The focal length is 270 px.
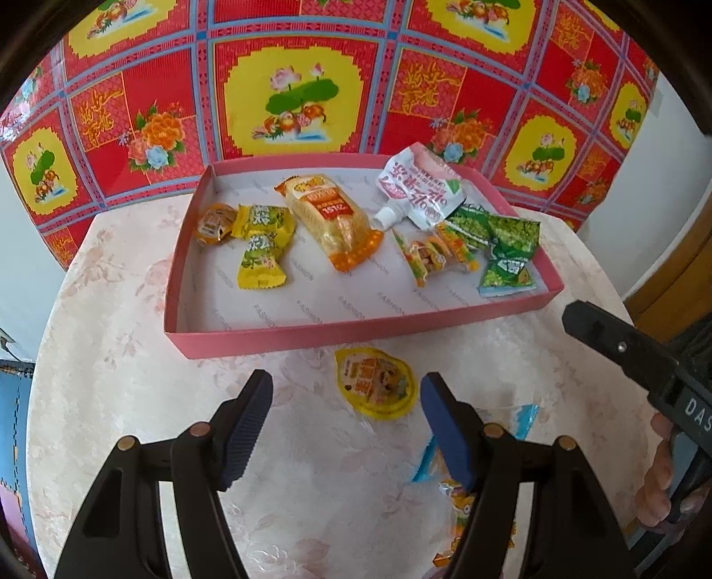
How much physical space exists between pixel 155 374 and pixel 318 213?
150 millimetres

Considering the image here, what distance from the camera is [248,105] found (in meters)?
0.169

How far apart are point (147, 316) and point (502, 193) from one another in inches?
15.41

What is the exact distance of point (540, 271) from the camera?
194mm

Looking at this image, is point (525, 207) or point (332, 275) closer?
point (332, 275)

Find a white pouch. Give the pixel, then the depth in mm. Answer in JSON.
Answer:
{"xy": [416, 189], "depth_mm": 206}

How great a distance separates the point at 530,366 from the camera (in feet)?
0.530

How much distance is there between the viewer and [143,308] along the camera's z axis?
0.149 meters

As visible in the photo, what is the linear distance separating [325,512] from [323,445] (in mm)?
36

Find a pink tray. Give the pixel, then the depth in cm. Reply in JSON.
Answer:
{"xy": [285, 339], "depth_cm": 13.2}

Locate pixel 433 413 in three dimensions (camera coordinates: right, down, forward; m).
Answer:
(0.034, 0.042, 0.095)

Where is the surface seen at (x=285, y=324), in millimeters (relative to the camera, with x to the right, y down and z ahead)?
(-35, 12, 157)

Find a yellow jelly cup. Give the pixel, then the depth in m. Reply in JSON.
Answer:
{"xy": [376, 383], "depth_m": 0.144}

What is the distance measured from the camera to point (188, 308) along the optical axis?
0.479 feet

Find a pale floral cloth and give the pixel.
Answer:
[111, 356]

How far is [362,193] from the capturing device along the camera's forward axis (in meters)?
0.237

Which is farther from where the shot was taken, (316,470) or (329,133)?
(329,133)

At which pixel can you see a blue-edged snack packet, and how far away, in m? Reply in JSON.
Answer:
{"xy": [426, 460], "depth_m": 0.114}

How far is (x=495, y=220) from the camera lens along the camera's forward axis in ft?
0.574

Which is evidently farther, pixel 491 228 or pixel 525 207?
pixel 525 207

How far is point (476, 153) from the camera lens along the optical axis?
238mm

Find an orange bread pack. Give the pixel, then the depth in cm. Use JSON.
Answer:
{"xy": [332, 218], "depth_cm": 18.1}

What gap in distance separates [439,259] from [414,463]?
5.04 inches
